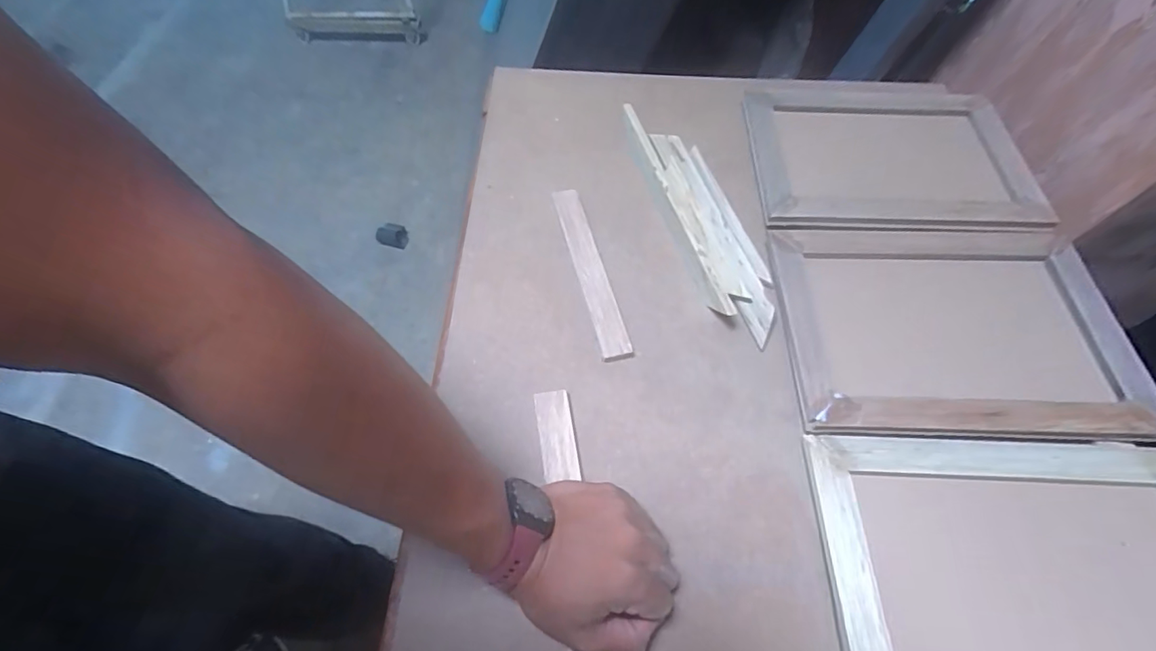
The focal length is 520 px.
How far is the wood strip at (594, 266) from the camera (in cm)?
51.0
